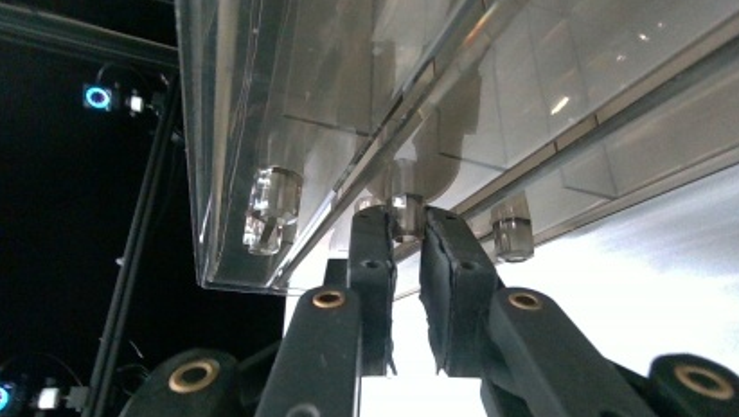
Tell me the distance from the viewpoint to pixel (x=732, y=247). A rough figure will do. Reply in plain English.
Depth: 77 mm.
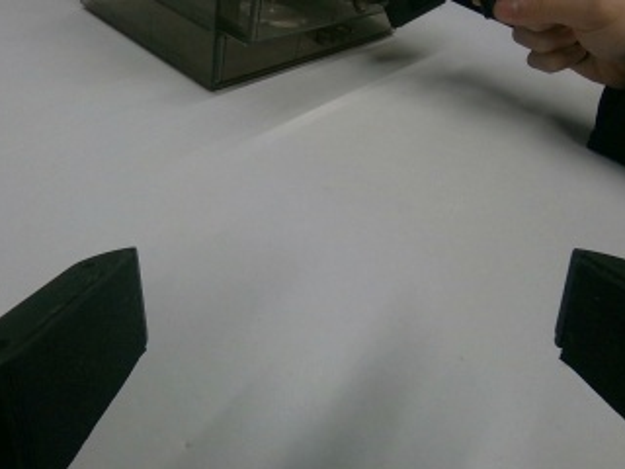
Tell me the distance from the viewpoint to the box at (x=221, y=38). A rough figure will do. Reply in plain English.
Depth: 235 mm.
